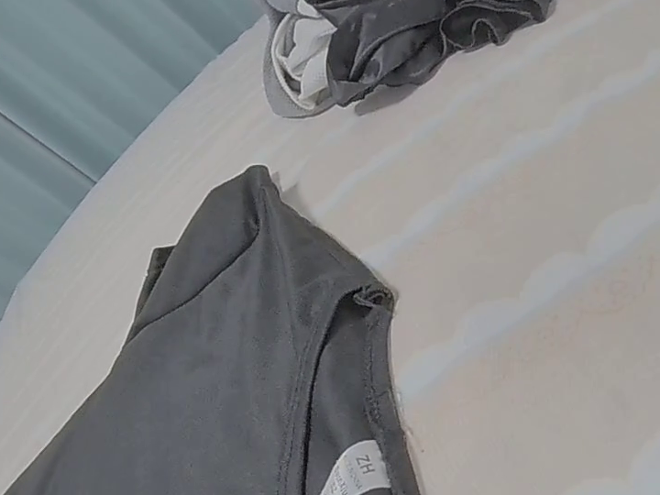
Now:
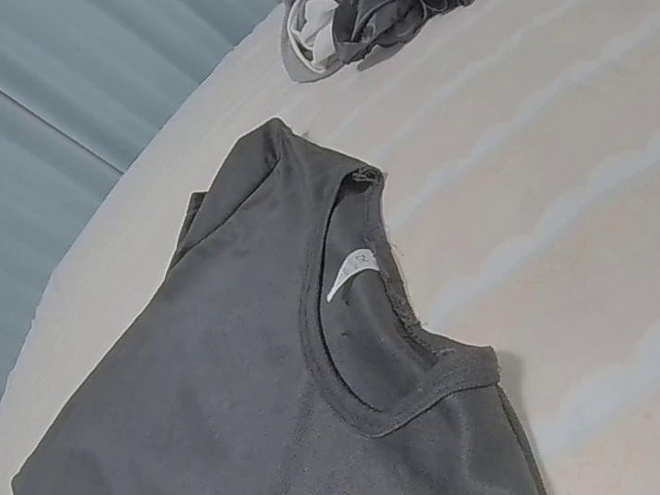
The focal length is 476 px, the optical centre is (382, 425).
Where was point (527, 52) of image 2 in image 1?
[599, 134]
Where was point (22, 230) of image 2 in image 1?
out of view
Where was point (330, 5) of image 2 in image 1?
[326, 28]
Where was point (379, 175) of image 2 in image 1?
[389, 297]
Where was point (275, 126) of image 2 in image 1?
[257, 177]
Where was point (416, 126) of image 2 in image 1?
[440, 221]
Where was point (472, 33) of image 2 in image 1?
[513, 87]
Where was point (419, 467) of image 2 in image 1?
out of view
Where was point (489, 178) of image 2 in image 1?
[556, 349]
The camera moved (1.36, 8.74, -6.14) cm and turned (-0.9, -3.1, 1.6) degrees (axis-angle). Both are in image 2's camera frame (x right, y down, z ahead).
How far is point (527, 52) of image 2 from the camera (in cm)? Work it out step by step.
In image 1: (599, 134)
Lens distortion: too large to triangulate
Depth by eye ≈ 22.6 cm
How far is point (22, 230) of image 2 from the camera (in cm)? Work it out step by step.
In image 1: out of view, so can't triangulate
Depth by eye ≈ 152.4 cm
